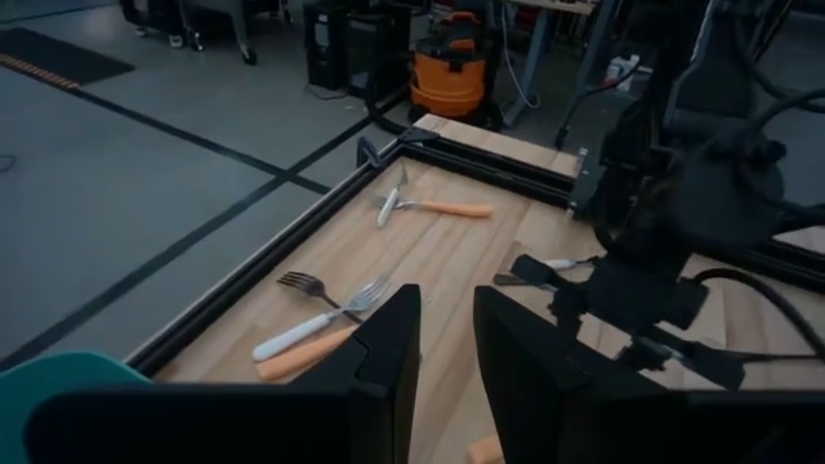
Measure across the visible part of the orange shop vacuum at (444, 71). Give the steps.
Real size: about 55.2 cm
Edge pixels: (411, 71), (495, 71)
Apparent size = 495 - 411 = 84 px
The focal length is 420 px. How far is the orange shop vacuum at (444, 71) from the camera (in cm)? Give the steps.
Distance from the camera = focal length * real size / apparent size = 420 * 55.2 / 84 = 276.0 cm
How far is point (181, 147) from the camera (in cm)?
236.3
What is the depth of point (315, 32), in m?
2.965
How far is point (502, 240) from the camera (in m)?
0.607
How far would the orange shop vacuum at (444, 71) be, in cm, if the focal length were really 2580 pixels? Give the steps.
Distance from the camera = focal length * real size / apparent size = 2580 * 55.2 / 84 = 1695.4 cm
